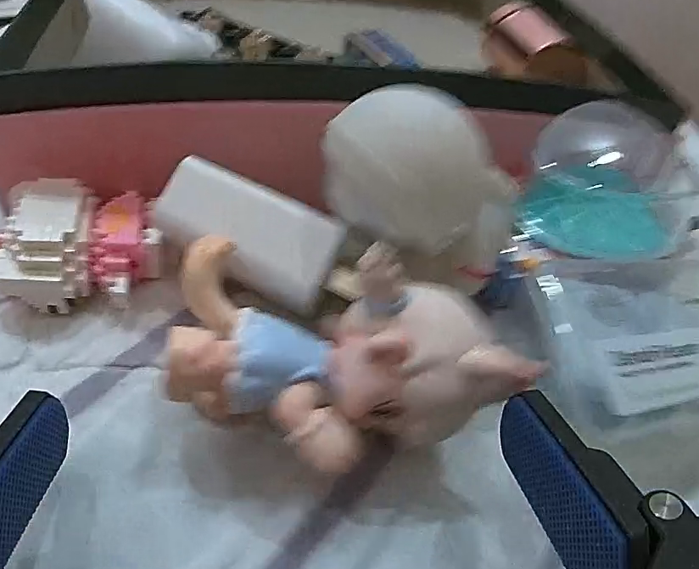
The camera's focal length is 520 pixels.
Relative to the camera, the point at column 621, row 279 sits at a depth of 15 centimeters.
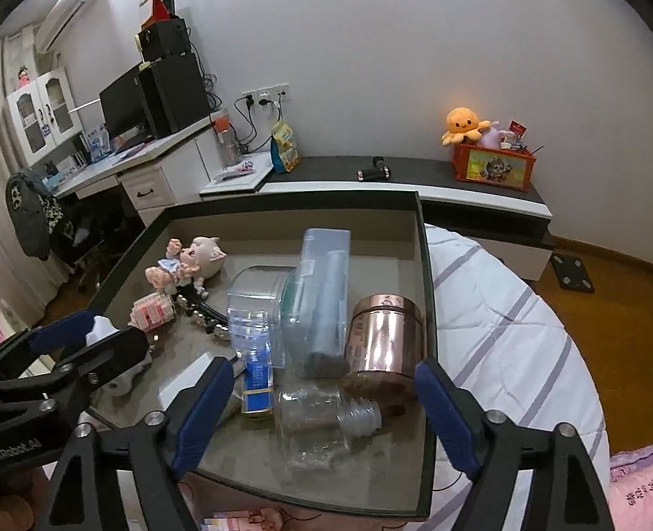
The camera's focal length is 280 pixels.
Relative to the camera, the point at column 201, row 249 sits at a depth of 24 centimeters.
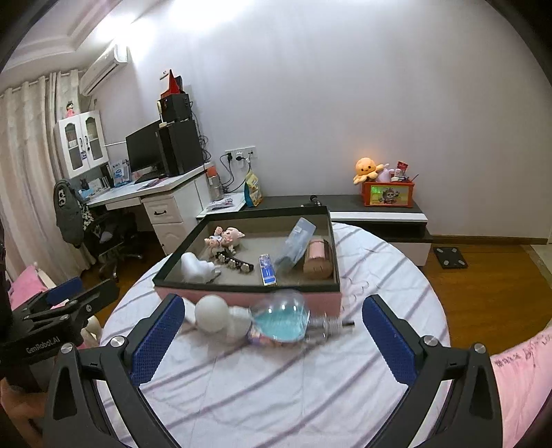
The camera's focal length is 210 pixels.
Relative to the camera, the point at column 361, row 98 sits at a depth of 106 centimeters.
